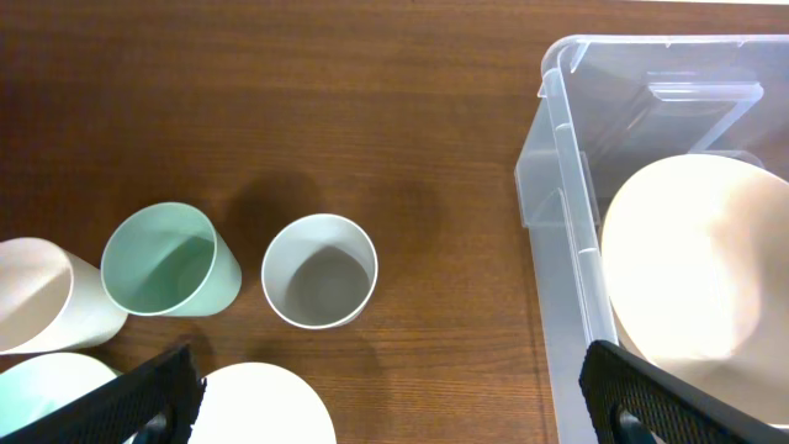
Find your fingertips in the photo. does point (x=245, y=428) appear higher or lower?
Lower

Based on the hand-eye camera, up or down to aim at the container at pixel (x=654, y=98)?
Up

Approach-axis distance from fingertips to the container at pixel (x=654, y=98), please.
24.9 cm

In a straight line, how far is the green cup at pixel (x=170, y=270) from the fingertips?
29.8 cm

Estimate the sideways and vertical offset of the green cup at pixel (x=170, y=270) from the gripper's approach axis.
Left 18.6 cm / down 10.7 cm

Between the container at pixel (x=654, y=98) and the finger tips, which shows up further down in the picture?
The finger tips

